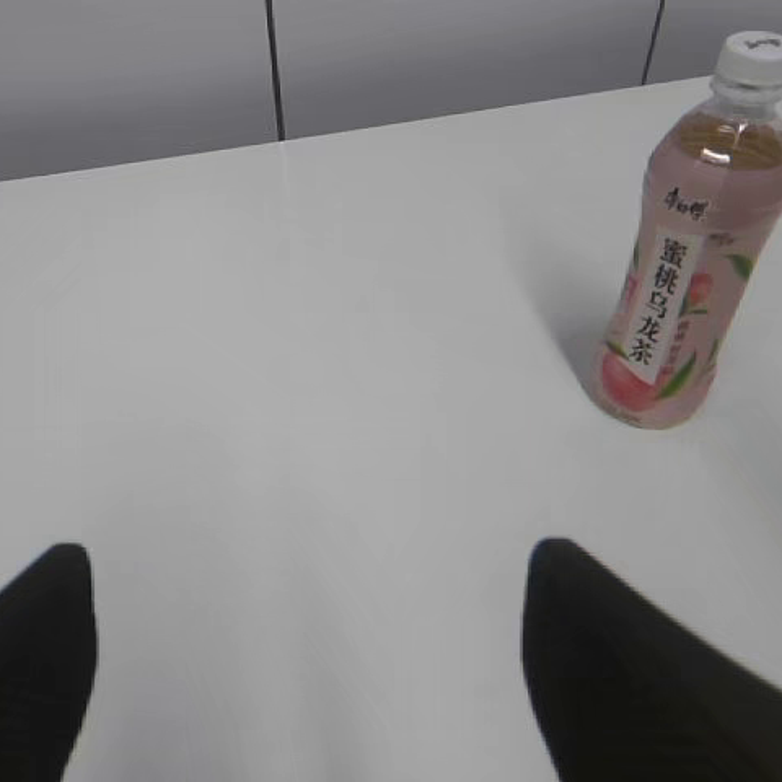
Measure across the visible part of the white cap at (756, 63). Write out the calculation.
Physical size ~ 2.4 cm
Edge pixels: (751, 85), (764, 32)
Size in the image = sqrt((764 - 751)**2 + (85 - 32)**2) = 55 px
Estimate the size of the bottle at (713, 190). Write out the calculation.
Physical size ~ 21.0 cm
Edge pixels: (620, 417), (778, 35)
Size in the image = sqrt((778 - 620)**2 + (417 - 35)**2) = 413 px
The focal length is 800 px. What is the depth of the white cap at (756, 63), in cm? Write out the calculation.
Distance = focal length * physical size / size in the image = 800 * 2.4 / 55 = 34.9 cm
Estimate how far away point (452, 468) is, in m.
0.455
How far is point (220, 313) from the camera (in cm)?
56.7
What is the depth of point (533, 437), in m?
0.467
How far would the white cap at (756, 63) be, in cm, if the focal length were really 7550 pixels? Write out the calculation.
Distance = focal length * physical size / size in the image = 7550 * 2.4 / 55 = 329.5 cm
